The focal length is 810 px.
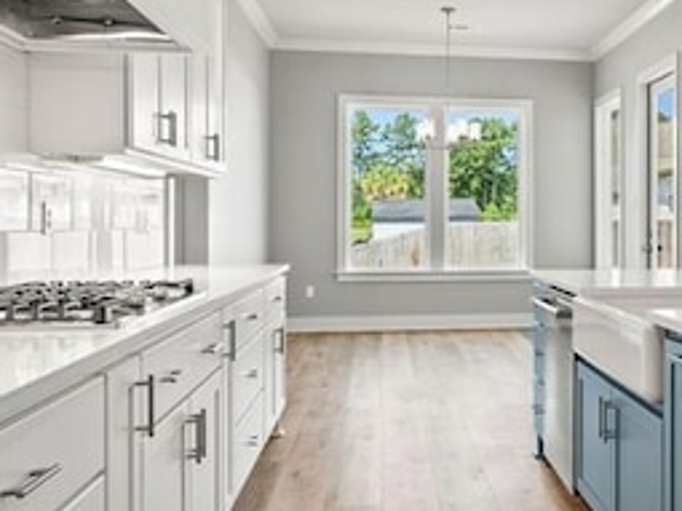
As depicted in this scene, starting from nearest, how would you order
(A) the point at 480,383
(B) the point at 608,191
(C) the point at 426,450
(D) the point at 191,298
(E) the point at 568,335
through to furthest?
(D) the point at 191,298
(E) the point at 568,335
(C) the point at 426,450
(A) the point at 480,383
(B) the point at 608,191

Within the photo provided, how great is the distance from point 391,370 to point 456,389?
799 mm

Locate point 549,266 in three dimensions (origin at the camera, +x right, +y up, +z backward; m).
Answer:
(2.10, -0.11, -7.97)

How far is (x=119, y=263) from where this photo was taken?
4.14 m

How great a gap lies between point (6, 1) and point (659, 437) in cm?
223

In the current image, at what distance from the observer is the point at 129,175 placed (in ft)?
13.9

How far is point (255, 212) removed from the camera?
278 inches

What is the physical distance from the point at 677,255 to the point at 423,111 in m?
3.23

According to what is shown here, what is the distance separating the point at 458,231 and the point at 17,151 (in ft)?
17.9

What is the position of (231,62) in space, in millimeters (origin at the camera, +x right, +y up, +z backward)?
(-694, 1313, -5773)

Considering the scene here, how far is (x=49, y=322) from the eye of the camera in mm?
2033

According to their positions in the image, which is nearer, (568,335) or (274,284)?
(568,335)

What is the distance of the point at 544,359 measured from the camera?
364 cm

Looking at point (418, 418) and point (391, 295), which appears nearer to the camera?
point (418, 418)

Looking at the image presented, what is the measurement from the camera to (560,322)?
3221 mm

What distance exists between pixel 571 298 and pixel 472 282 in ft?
16.1

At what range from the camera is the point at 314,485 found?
3.64m

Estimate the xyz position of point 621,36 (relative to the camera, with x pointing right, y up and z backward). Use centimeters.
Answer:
(244, 192, -668)

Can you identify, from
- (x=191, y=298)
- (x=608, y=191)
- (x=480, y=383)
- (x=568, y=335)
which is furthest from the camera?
(x=608, y=191)

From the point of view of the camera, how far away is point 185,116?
13.2ft

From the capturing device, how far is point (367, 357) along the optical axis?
21.8 ft

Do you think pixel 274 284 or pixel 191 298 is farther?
pixel 274 284

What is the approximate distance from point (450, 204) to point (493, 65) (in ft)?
4.74
